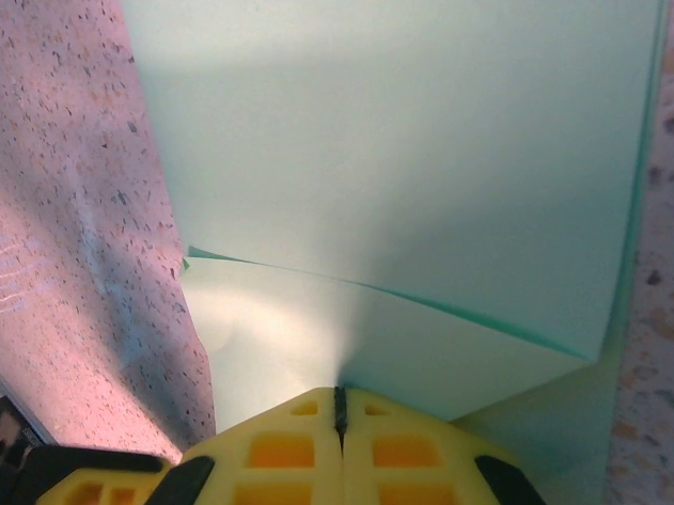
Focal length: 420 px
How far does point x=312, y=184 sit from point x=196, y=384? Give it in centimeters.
Around 9.6 cm, point to point.

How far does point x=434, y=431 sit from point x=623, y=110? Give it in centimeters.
Around 5.4 cm, point to point.

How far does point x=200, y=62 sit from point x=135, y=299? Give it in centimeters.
Around 9.4 cm, point to point.

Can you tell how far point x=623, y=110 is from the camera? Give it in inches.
Close to 1.8 in.

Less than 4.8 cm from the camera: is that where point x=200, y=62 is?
nope

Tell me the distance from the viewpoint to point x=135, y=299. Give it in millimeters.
Its depth is about 149 mm.

